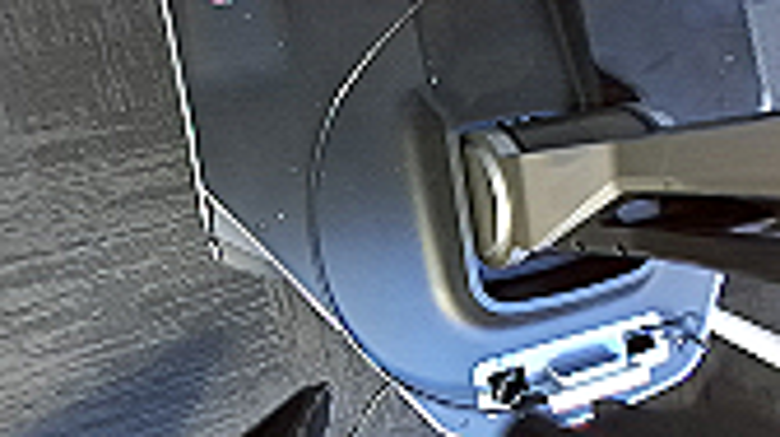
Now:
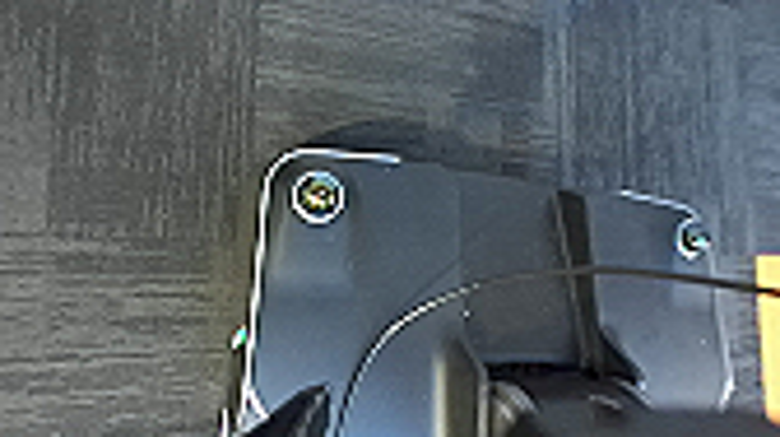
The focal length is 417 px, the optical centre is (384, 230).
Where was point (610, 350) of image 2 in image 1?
[610, 81]
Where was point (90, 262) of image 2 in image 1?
[66, 150]
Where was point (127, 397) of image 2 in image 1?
[150, 268]
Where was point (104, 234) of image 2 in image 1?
[68, 119]
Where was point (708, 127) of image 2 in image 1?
out of view
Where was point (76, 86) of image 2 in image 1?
out of view
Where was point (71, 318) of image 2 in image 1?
[71, 207]
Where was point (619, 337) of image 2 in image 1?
[620, 67]
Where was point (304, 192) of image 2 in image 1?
out of view
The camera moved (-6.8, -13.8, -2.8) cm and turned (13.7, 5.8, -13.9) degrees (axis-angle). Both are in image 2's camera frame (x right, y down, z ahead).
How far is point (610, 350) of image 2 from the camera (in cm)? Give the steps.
Match in image 1: (610, 81)
Lens distortion: small
Corrected for the turn = (610, 81) rotated by (-13.7, -5.8, 13.9) degrees = (566, 238)
Disparity in y = 238 − 350 = -112 px
Pixels from centre = 238 − 230 = 8 px
Depth = (focal length × move down − pixels from centre × move ahead) ÷ disparity = (417 × (-13.8) − 8 × (-2.8)) ÷ (-112) = (-5754.6 − (-22.4)) ÷ (-112) = -5732.2 ÷ (-112) = 51.2 cm
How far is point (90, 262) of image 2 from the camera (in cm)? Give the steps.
Match in image 1: (66, 150)
Lens distortion: small
Corrected for the turn = (66, 150) rotated by (-13.7, -5.8, 13.9) degrees = (27, 165)
Disparity in y = 165 − 262 = -97 px
Pixels from centre = 165 − 230 = -65 px
Depth = (focal length × move down − pixels from centre × move ahead) ÷ disparity = (417 × (-13.8) − (-65) × (-2.8)) ÷ (-97) = (-5754.6 − 182) ÷ (-97) = -5936.6 ÷ (-97) = 61.2 cm
